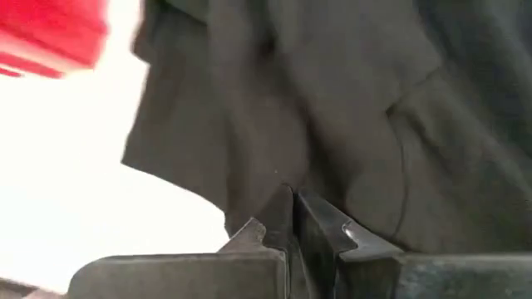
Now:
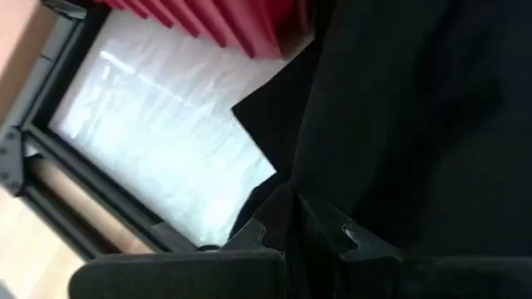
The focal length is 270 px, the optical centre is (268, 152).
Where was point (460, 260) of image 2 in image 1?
on the gripper
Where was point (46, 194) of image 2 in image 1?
out of view
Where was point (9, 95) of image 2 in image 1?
out of view
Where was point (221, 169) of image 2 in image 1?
[71, 207]
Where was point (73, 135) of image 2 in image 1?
out of view
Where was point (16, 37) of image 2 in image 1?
out of view
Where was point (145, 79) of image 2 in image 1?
out of view
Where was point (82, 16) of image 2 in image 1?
out of view
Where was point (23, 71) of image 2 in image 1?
out of view
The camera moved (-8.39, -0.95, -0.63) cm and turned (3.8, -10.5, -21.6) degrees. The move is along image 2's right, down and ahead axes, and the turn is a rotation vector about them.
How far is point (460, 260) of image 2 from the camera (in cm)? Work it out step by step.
Same point in image 1: it moves with the camera, so can't triangulate
Depth by eye ≈ 3.5 cm
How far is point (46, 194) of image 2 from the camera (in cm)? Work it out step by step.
Same point in image 1: out of view, so can't triangulate
Depth by eye ≈ 30.5 cm
